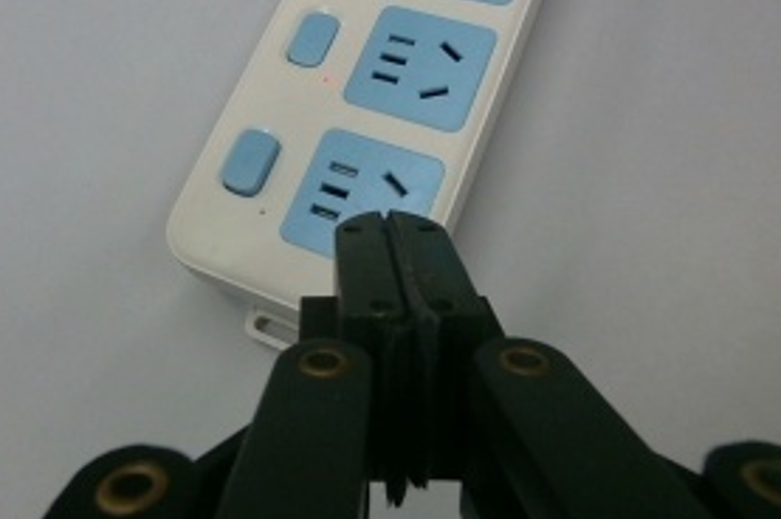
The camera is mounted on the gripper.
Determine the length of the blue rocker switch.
Roughly 1.9 centimetres.

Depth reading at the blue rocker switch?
Roughly 16.6 centimetres.

